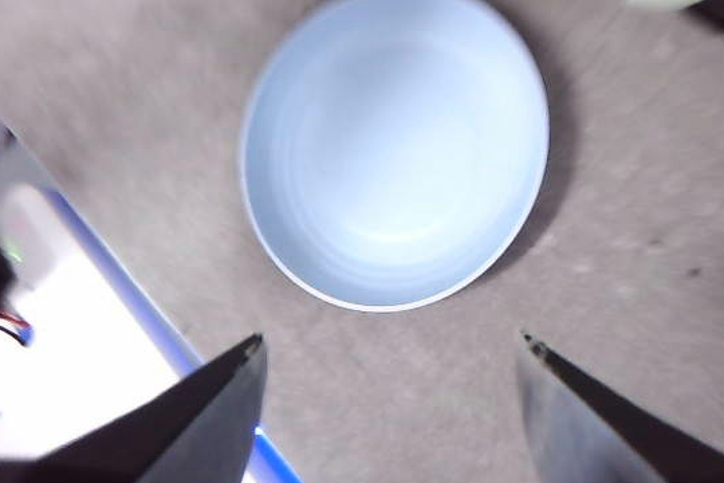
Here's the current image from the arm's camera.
If the robot picked up the blue plate seen at [393, 141], it would carry it to the blue strip by moving it to the left in the frame.
The way the blue strip must go, vertically in the frame, to land at the blue plate seen at [393, 141] is up.
